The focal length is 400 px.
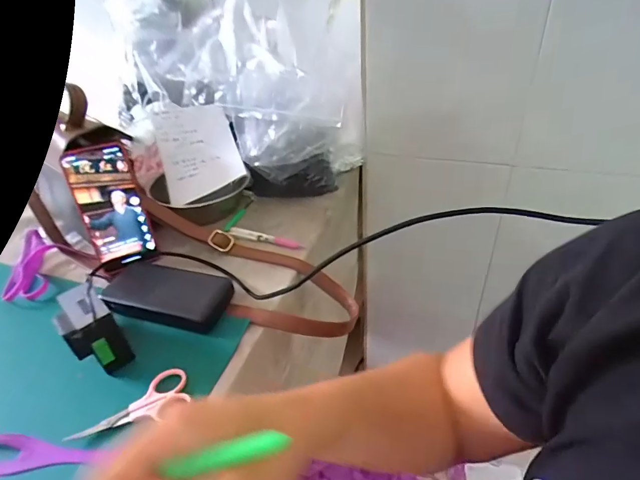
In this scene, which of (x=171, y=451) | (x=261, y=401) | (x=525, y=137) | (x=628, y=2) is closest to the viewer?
(x=171, y=451)

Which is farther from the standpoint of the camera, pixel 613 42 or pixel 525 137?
pixel 525 137

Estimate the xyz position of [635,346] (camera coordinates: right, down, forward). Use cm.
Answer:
(14.5, 4.9, 18.4)

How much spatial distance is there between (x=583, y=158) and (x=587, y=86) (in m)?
0.157

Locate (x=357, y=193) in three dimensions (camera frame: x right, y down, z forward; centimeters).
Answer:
(7.2, -9.0, 76.8)

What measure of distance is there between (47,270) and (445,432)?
583mm

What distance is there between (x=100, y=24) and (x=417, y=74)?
0.934m

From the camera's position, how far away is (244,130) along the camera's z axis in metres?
0.663

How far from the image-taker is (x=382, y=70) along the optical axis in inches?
21.58

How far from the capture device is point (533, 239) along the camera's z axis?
519mm

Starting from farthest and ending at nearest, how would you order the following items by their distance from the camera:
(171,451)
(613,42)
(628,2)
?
(613,42)
(628,2)
(171,451)

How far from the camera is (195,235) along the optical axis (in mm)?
594

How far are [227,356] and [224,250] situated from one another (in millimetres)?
181

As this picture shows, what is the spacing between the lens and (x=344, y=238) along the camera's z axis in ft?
2.480

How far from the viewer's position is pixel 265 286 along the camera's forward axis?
519 mm

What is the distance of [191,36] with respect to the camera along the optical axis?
0.795m

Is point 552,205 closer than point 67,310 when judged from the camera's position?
No

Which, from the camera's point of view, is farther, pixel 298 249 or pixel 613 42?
pixel 298 249

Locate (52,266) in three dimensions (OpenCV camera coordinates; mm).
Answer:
(-398, 40, 595)

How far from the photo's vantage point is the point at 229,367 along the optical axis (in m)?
0.426

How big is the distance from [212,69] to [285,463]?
2.313 feet

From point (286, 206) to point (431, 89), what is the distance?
28.0cm

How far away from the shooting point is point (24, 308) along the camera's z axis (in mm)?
526
